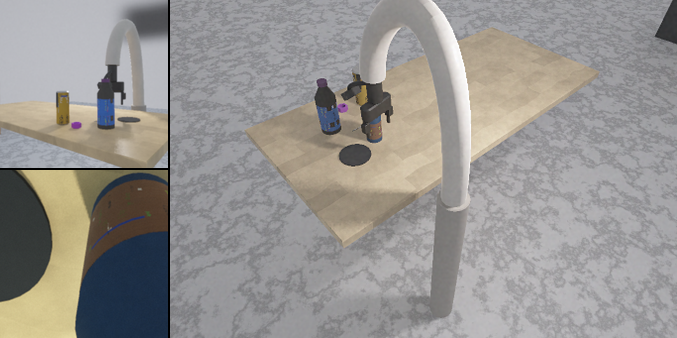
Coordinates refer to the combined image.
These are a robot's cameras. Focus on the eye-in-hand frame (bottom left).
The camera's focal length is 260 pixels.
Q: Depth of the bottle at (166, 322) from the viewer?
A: The camera is 51 mm from the bottle at (166, 322).
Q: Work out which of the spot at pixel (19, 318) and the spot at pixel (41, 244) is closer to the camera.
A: It's the spot at pixel (41, 244).
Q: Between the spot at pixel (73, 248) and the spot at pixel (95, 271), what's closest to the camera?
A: That's the spot at pixel (95, 271).
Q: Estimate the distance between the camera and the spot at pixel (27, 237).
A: Roughly 154 mm from the viewpoint.
